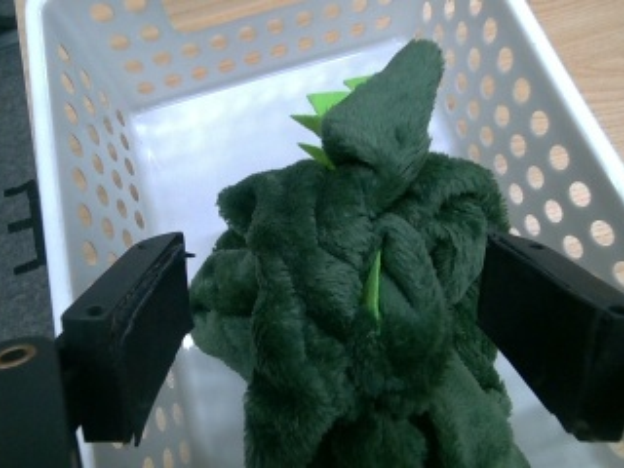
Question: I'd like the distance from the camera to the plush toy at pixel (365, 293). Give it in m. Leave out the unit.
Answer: 0.110

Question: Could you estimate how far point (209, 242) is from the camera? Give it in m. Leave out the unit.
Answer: 0.200

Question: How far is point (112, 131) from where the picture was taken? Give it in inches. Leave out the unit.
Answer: 7.4

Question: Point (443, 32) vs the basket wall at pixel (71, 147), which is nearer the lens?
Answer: basket wall at pixel (71, 147)

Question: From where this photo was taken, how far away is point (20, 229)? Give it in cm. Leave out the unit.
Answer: 84.4

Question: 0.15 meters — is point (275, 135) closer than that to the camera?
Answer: No

